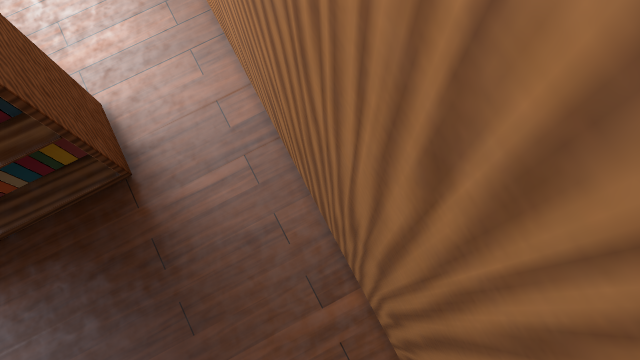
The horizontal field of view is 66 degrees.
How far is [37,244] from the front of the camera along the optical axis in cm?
184.0

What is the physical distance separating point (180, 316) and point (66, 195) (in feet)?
2.044

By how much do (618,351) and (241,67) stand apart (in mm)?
1887

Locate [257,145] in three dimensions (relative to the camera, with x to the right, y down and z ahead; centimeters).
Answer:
(-24.3, -13.4, 191.8)

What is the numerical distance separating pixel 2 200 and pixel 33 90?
2.378ft

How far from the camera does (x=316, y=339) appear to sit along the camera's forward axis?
172.5cm

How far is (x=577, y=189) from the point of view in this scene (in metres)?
0.232

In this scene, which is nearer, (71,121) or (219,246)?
(71,121)

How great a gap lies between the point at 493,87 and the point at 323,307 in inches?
62.12

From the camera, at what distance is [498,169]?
11.76 inches

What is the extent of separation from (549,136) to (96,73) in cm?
210.0

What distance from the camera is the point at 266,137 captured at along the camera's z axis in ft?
6.318

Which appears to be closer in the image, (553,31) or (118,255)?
(553,31)

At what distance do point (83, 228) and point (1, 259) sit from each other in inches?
12.40

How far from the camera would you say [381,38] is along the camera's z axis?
377 millimetres

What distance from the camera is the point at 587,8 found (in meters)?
0.174

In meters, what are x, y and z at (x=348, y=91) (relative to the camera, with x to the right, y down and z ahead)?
(0.032, -0.099, 0.553)

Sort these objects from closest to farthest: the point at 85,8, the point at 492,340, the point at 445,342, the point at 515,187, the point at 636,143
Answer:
the point at 636,143, the point at 515,187, the point at 492,340, the point at 445,342, the point at 85,8

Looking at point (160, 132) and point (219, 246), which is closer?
point (219, 246)

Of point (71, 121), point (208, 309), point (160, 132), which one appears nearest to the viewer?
point (71, 121)

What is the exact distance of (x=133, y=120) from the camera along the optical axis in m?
1.960

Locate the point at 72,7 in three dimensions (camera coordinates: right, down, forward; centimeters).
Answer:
(-105.5, -73.6, 210.4)

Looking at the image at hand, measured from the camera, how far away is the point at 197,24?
2.066 metres
